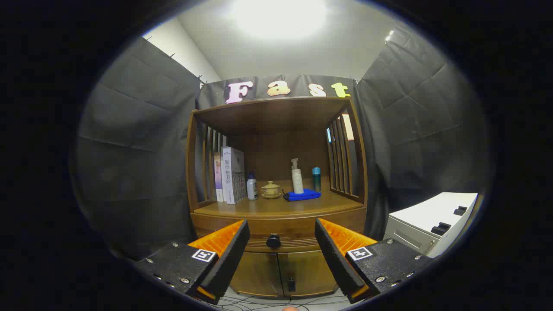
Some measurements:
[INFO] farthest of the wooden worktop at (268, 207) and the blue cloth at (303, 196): the blue cloth
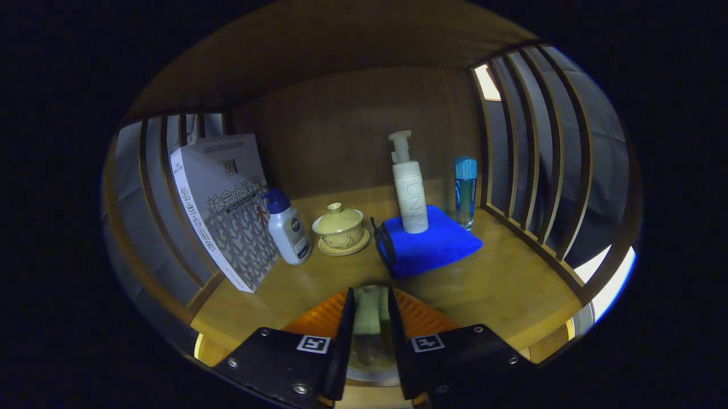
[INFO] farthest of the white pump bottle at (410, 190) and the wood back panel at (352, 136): the wood back panel
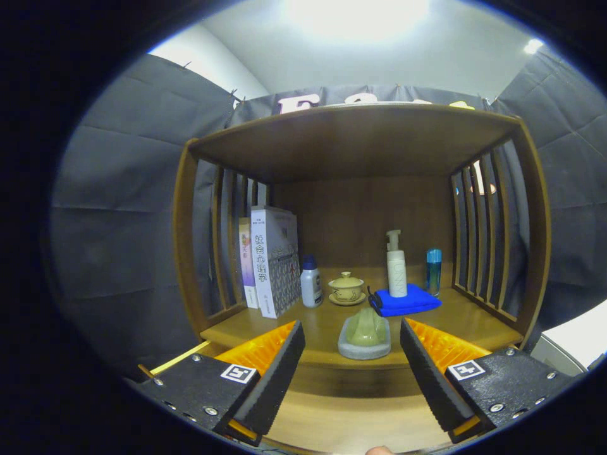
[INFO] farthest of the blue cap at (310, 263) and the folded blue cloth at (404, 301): the blue cap
